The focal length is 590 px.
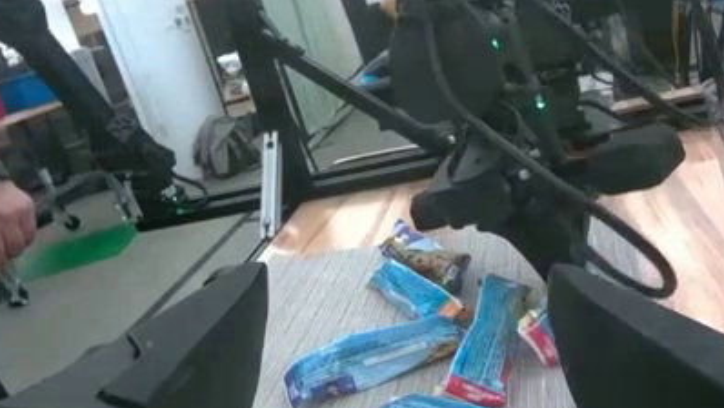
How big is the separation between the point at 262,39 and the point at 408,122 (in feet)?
0.689

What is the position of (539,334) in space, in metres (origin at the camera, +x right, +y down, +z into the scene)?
(0.118, 0.086, 0.398)

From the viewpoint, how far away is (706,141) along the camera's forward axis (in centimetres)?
63.3

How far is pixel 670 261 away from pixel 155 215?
695 mm

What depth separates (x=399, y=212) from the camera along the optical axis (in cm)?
68.7

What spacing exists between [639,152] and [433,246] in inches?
9.45

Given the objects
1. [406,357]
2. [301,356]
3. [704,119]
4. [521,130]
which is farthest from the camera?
[704,119]

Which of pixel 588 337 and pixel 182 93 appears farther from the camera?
pixel 182 93

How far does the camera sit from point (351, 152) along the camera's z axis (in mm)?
869

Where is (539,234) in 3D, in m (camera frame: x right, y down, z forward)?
(0.113, 0.019, 0.381)

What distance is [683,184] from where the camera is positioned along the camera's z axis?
1.815ft

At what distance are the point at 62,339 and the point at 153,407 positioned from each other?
2902 millimetres

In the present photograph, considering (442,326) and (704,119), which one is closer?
(442,326)

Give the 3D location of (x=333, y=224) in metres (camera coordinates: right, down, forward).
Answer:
(-0.033, 0.024, 0.704)

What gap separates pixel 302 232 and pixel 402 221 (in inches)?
5.76

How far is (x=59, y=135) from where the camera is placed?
3525mm

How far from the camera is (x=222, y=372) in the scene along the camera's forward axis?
81mm

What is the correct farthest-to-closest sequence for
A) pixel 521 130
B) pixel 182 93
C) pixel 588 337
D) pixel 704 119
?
pixel 182 93, pixel 704 119, pixel 521 130, pixel 588 337

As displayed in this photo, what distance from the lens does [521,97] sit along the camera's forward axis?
14.13 inches

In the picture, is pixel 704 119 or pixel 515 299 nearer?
pixel 515 299

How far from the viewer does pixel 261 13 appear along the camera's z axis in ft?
2.381

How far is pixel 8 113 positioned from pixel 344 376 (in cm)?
351.6

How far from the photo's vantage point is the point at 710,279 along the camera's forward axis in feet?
1.347
